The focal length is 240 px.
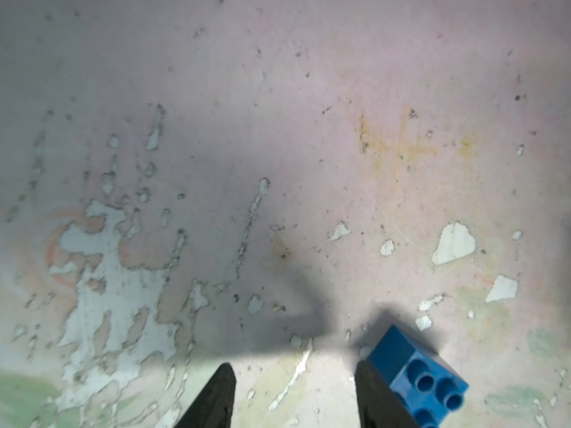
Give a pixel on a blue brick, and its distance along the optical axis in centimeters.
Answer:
(418,374), 8.8 centimeters

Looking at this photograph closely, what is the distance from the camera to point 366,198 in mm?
100

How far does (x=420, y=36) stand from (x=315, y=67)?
0.04 m

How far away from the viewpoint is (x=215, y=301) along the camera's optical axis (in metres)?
0.10

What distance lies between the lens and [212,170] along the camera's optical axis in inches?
3.79

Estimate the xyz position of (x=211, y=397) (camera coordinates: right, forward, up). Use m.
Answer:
(-0.022, 0.071, -0.052)

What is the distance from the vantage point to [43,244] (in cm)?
9.6

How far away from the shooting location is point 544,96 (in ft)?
0.33

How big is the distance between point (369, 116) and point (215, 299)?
95 millimetres

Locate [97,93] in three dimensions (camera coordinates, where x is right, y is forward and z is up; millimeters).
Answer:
(-67, 91, 40)

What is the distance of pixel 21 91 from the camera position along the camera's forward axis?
9.0cm

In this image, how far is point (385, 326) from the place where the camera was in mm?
108

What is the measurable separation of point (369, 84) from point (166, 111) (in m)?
0.08

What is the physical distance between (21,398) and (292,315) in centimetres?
12.1

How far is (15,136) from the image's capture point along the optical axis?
9.2 cm
